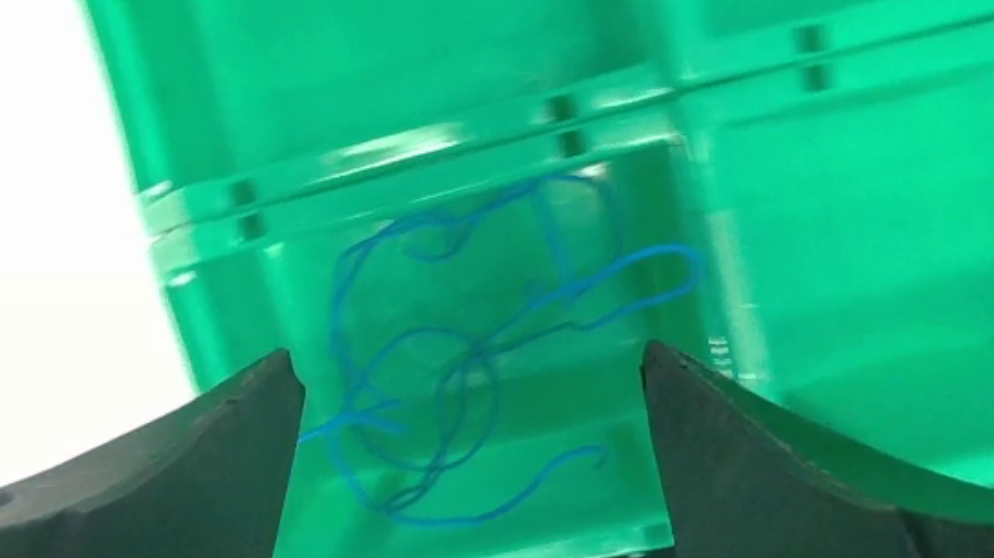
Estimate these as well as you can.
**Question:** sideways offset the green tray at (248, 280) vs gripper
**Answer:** left: 8.2 cm

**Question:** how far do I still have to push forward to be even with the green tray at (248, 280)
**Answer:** approx. 8.1 cm

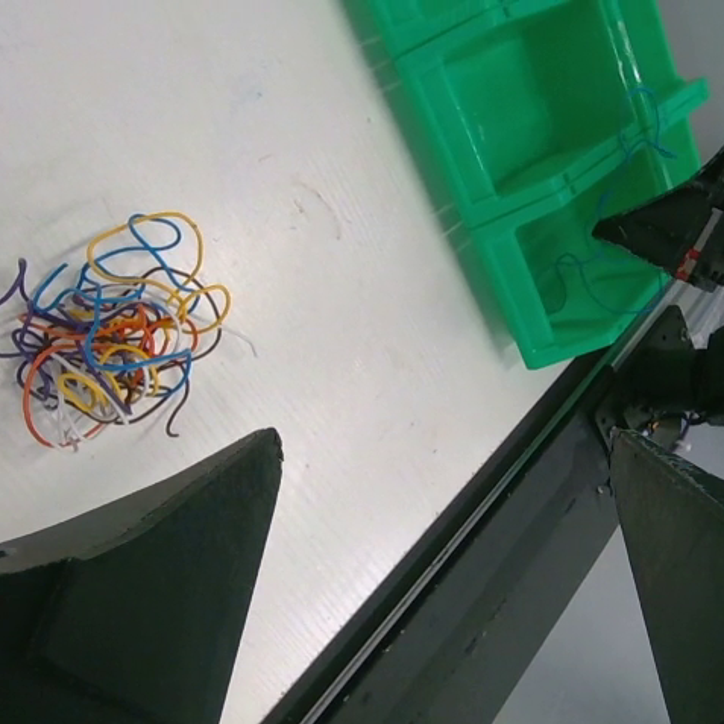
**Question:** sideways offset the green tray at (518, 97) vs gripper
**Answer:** right: 5.8 cm

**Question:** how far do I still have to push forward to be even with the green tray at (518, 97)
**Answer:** approx. 41.1 cm

